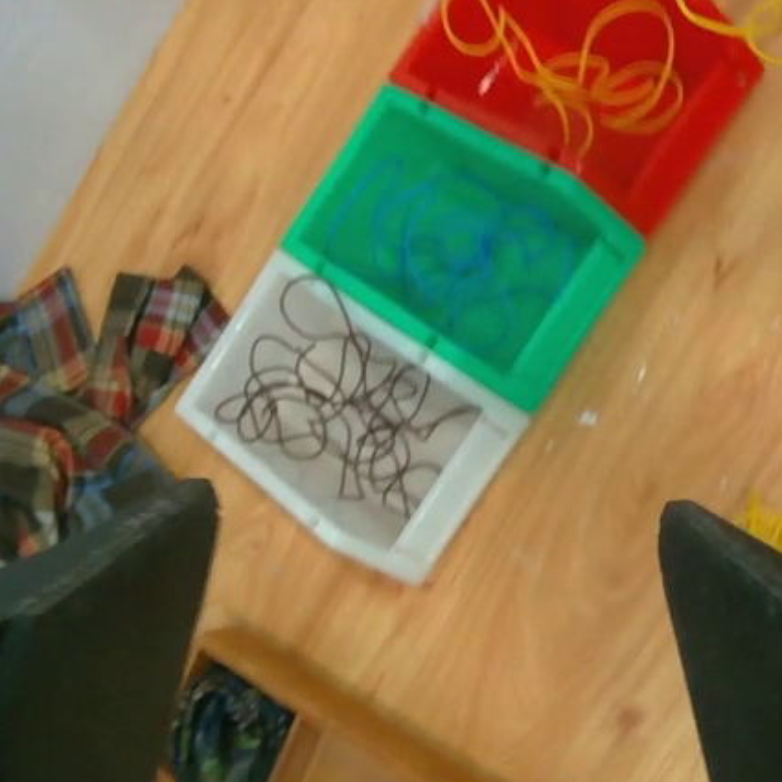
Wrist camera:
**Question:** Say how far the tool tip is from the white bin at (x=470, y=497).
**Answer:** 32.0 cm

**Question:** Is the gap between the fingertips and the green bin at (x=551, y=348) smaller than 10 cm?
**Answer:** No

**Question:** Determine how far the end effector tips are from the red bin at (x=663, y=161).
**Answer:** 35.8 cm

